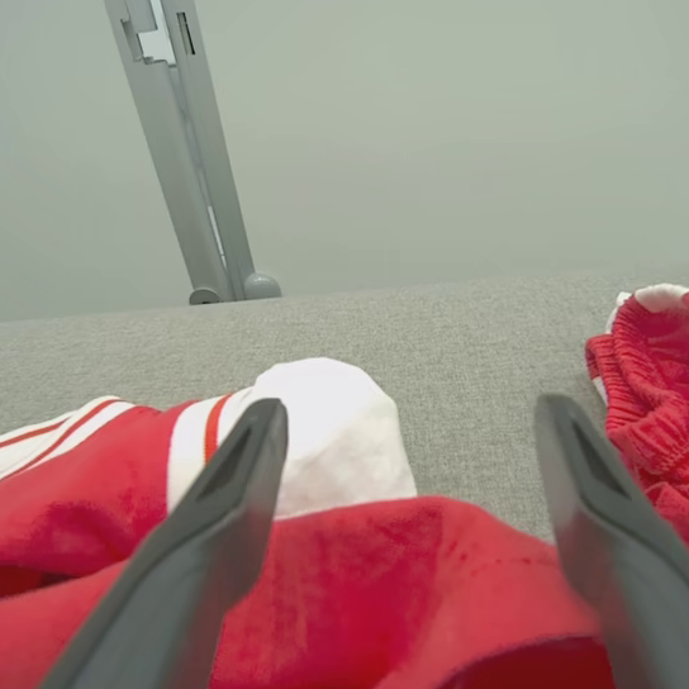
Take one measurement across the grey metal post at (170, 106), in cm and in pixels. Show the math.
True size ≈ 7.4 cm
Endpoints: (140, 115), (213, 94)
Size in pixels = sqrt((213 - 140)^2 + (115 - 94)^2) = 76 px
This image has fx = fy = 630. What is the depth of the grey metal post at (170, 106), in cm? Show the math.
Distance = focal length * true size / size in pixels = 630 * 7.4 / 76 = 61.3 cm
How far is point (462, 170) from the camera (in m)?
0.642
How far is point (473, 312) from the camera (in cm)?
34.8
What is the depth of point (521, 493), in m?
0.223
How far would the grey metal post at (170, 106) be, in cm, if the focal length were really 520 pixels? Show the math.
Distance = focal length * true size / size in pixels = 520 * 7.4 / 76 = 50.6 cm
